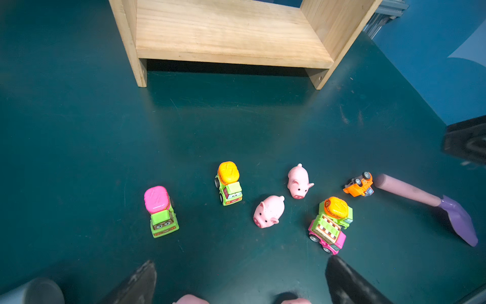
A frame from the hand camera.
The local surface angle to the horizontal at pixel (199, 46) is 2°.
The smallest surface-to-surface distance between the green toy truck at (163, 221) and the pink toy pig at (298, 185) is 6.6 in.
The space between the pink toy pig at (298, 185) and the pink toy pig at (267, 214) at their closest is 1.1 in.
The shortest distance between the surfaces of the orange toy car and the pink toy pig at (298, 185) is 3.0 in.
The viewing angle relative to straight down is 35°.
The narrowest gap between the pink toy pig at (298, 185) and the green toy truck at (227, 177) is 3.1 in.
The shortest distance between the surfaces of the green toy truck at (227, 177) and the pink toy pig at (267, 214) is 0.9 in.
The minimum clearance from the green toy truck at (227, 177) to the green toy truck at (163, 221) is 2.4 in.
